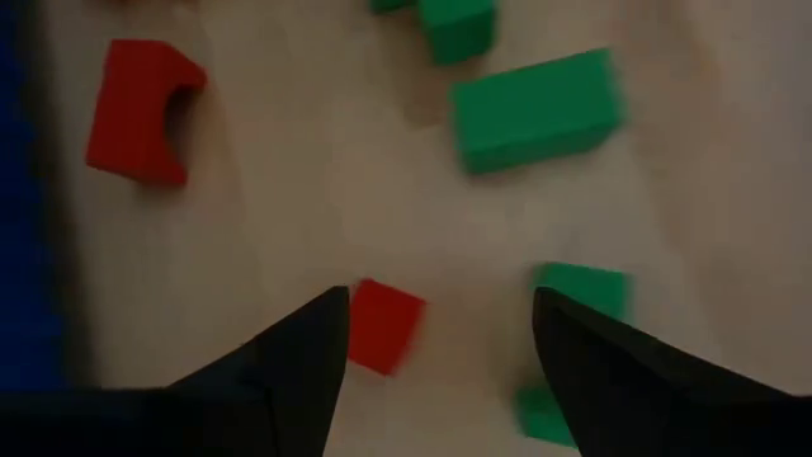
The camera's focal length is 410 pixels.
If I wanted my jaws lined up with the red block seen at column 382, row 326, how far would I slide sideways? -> 2.0 cm to the left.
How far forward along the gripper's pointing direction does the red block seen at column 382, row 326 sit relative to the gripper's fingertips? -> 3.7 cm.
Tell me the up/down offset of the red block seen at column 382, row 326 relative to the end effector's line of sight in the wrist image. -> 3.1 cm down.
